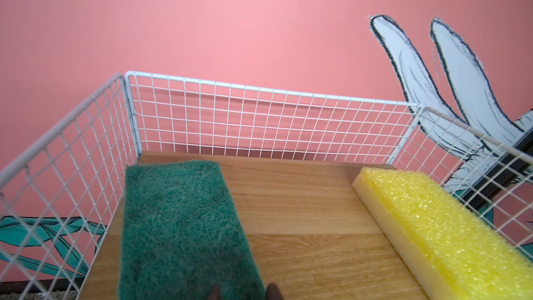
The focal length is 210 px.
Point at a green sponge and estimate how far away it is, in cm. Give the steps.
Position in the image: (184, 248)
Opposite edges: (121, 263), (255, 264)
Span in pixels = sqrt((255 - 121)**2 + (264 - 263)**2) = 134 px
Real span ~ 6.7 cm
Depth = focal length * real span / span in pixels = 210 * 6.7 / 134 = 10.5 cm
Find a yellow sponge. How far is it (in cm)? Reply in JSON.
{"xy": [474, 274], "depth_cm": 12.3}
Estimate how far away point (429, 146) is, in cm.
42.4
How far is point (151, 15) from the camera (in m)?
0.247
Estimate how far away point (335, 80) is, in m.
0.325
